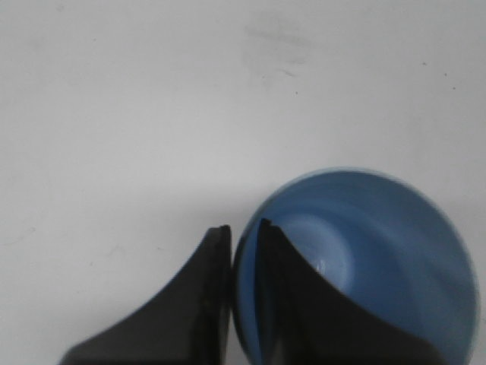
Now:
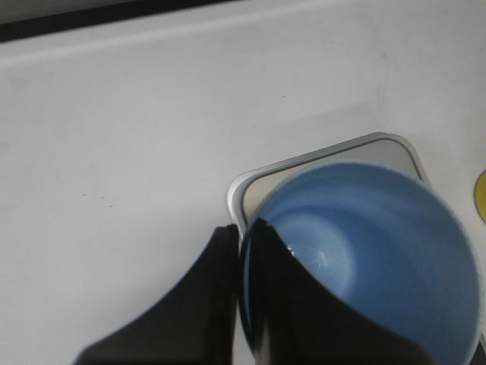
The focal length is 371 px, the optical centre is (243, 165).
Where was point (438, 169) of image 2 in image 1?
out of view
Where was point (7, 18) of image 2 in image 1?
out of view
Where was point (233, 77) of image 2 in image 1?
out of view
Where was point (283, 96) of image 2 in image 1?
out of view
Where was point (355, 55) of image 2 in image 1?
out of view
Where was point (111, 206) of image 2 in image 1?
[456, 89]
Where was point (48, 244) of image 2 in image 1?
[375, 108]
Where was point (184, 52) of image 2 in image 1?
out of view
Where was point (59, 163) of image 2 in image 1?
[407, 18]
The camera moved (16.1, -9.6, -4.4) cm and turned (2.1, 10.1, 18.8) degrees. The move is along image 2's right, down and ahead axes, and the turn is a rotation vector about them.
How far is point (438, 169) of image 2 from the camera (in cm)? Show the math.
In image 1: out of view, so can't triangulate
Depth by eye: about 31.1 cm
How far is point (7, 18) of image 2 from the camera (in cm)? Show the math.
In image 1: out of view, so can't triangulate
Depth by eye: about 28.1 cm
